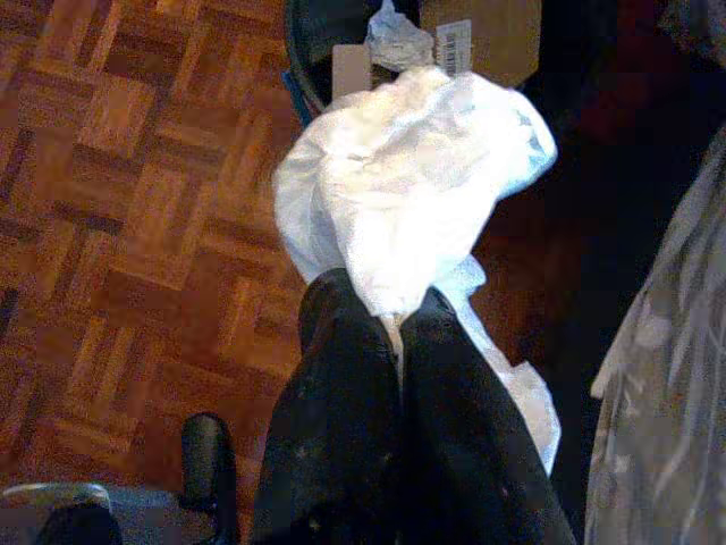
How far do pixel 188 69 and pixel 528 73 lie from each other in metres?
0.510

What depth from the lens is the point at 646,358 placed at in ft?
1.160

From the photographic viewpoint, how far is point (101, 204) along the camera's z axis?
68.7 cm

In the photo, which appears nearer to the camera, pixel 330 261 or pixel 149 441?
pixel 330 261

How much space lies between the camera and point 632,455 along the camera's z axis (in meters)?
0.346

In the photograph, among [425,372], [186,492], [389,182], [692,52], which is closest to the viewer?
[425,372]

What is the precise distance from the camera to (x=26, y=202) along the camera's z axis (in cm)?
69.3

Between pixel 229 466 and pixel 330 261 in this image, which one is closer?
pixel 330 261

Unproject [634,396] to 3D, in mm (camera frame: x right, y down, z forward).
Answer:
(209, 100, 355)

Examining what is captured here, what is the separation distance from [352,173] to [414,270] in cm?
3.0

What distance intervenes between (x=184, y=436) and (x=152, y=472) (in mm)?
71

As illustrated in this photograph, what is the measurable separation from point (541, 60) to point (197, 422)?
0.626 meters

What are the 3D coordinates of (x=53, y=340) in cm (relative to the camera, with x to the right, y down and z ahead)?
(-45.9, 10.5, 67.2)

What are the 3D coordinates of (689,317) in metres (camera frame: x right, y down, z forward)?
(0.230, 0.035, 0.326)

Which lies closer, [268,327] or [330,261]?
[330,261]

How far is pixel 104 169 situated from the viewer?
0.692 m

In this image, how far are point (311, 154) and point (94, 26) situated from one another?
81.5 centimetres

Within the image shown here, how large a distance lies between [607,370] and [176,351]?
55.4 centimetres

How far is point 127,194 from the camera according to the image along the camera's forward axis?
687 millimetres

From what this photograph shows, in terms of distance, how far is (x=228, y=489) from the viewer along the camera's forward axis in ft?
2.032

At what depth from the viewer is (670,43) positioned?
43.3 cm

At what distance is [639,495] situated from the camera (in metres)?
0.333

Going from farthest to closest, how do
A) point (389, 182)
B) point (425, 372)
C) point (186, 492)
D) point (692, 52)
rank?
1. point (186, 492)
2. point (692, 52)
3. point (389, 182)
4. point (425, 372)
